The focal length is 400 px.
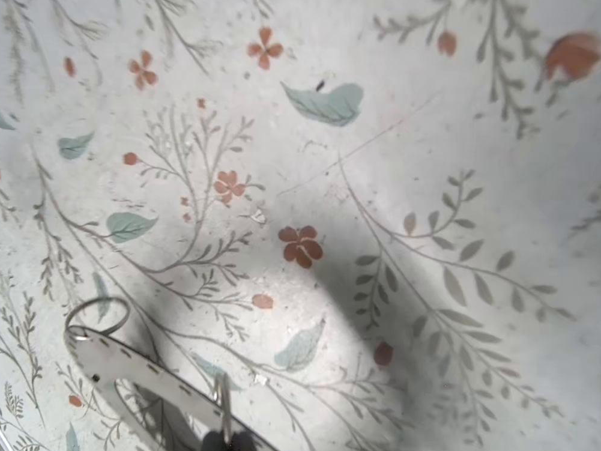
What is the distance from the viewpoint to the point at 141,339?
7.65 inches

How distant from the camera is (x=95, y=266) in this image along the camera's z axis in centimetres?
19.4

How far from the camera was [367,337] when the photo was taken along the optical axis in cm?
15.8

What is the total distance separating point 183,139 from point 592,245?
139 mm

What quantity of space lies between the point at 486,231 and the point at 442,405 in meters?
0.061

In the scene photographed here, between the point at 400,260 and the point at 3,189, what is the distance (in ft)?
0.688

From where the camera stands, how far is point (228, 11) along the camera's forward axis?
0.144 m

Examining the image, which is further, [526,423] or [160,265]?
[160,265]

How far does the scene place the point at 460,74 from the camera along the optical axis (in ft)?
0.426

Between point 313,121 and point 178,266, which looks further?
point 178,266

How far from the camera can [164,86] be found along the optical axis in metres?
0.158

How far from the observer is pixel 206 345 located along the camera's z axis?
0.182 metres

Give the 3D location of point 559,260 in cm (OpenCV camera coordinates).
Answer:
(7.4, 1.0, 13.5)

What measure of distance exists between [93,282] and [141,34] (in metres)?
0.117

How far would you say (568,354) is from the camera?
0.140 meters

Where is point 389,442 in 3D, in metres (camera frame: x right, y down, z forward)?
(0.033, 0.079, 0.165)

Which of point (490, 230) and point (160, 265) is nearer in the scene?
point (490, 230)

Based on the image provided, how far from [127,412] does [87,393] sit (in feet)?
0.130

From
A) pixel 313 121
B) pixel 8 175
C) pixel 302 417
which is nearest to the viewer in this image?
pixel 313 121

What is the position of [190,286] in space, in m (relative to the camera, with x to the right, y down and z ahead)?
(-0.051, 0.026, 0.178)

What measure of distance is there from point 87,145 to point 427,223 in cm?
15.0

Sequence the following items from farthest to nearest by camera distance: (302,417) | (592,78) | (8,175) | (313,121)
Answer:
(8,175) > (302,417) > (313,121) > (592,78)

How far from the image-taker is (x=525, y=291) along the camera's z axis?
0.456 ft
